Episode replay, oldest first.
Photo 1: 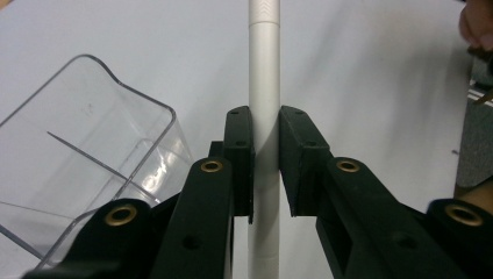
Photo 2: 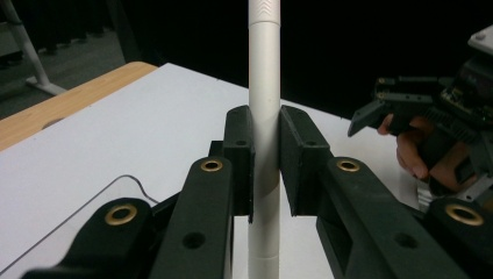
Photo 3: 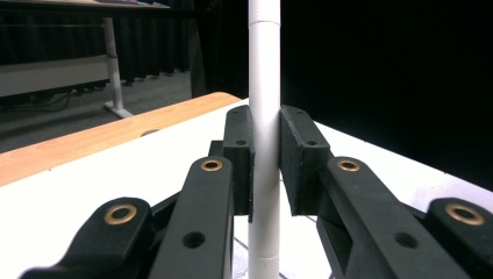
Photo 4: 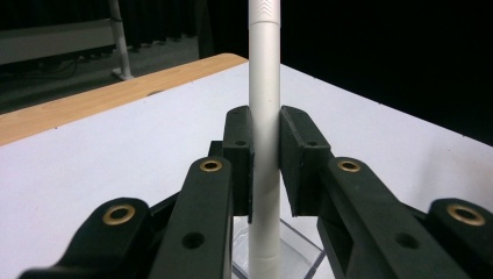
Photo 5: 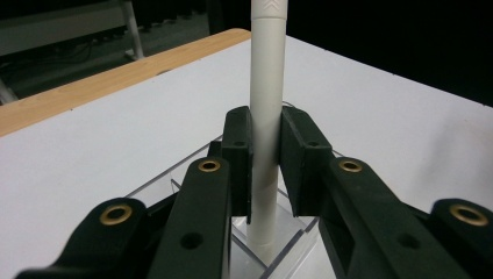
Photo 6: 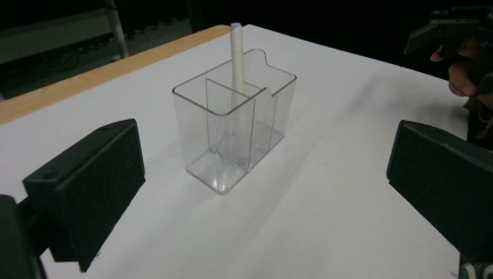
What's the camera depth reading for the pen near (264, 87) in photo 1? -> 9.2 cm
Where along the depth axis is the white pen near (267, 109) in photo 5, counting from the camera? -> 9.1 cm
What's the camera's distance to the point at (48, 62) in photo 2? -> 173.9 cm
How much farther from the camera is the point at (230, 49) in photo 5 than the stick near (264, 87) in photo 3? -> 35.6 cm
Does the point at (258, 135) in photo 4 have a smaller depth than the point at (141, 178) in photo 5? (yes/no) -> yes
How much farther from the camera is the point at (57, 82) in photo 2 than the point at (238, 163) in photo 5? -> 146.3 cm
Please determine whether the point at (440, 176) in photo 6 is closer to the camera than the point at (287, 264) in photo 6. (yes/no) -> yes
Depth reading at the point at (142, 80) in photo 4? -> 43.5 cm
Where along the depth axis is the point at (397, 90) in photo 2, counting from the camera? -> 25.8 cm
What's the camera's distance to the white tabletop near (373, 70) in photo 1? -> 26.5 cm
